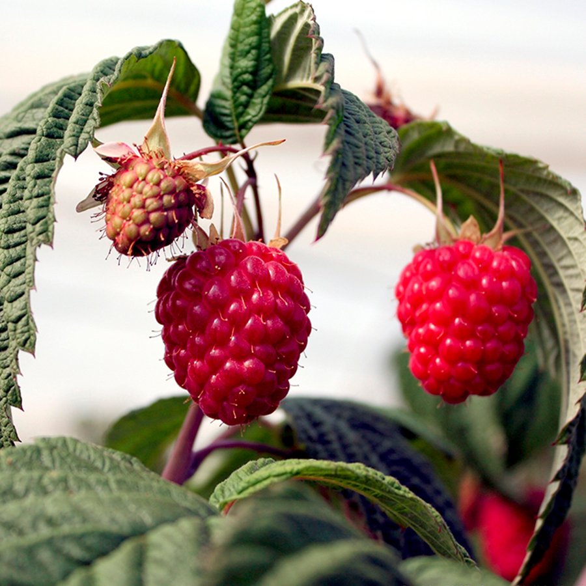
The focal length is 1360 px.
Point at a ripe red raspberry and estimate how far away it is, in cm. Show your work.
Location: (234, 327)
Edges: (230, 238), (238, 423)
Apparent span = √((238 - 230)² + (423 - 238)²) = 185 px
Real span ≈ 2.5 cm
Depth = focal length × real span / apparent span = 1360 × 2.5 / 185 = 18.4 cm
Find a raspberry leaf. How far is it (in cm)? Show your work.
Location: (354, 482)
Edges: (237, 470), (469, 558)
Apparent span = √((469 - 237)² + (558 - 470)²) = 248 px
Real span ≈ 3.0 cm
Depth = focal length × real span / apparent span = 1360 × 3.0 / 248 = 16.5 cm
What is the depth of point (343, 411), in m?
0.246
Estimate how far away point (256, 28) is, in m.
0.198
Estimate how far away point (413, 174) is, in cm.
22.8
